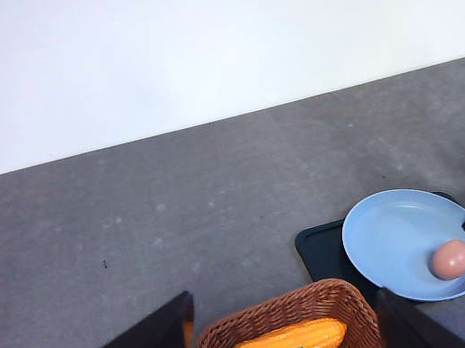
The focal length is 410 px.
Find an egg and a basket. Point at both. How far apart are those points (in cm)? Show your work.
Egg: at (451, 261), depth ≈ 56.2 cm
Basket: at (330, 297), depth ≈ 49.8 cm
Gap across the image ≈ 17.5 cm
Depth gap = 56.2 − 49.8 = 6.4 cm
Total distance = √(gap across the image² + depth gap²) = √(17.5² + 6.4²) = 18.6 cm
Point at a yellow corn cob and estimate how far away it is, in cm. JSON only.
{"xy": [319, 336], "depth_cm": 45.9}
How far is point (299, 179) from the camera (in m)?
0.727
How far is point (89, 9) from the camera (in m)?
0.643
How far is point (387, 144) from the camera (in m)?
0.799
